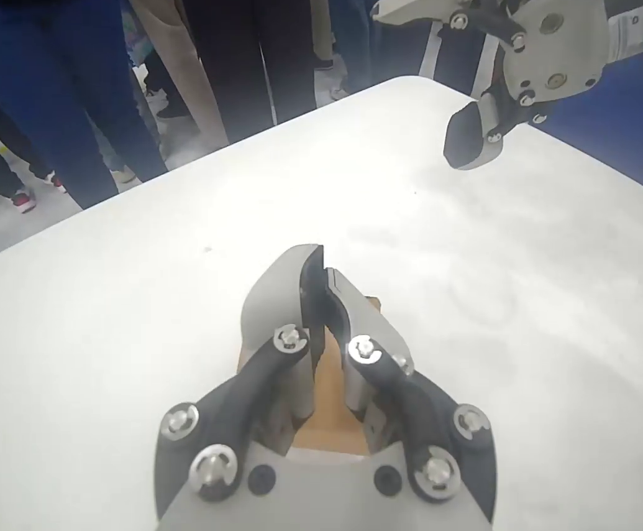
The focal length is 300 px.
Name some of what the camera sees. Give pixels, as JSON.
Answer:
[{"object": "carton", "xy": [330, 400]}]

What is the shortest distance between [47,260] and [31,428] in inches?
8.29

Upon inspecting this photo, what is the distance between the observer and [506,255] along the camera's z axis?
29.4 centimetres

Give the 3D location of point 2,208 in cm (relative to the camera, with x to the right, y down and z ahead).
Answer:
(-184.3, -33.0, 163.5)

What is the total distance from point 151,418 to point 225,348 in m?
0.080

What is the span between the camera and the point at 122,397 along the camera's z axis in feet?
0.836

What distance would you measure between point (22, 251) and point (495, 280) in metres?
0.572

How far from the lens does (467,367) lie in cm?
23.6

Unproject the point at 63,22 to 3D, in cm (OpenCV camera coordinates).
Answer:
(-62.6, -59.0, 67.4)

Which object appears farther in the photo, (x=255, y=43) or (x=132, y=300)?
(x=255, y=43)

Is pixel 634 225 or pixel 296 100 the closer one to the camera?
pixel 634 225

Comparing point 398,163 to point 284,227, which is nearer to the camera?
point 284,227

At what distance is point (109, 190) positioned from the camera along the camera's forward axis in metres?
1.048

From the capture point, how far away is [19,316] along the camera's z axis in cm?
31.9

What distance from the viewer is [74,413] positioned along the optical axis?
0.250 meters

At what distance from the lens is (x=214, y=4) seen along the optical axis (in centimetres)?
77.8

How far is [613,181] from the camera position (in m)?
0.337

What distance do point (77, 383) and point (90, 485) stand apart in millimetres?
93
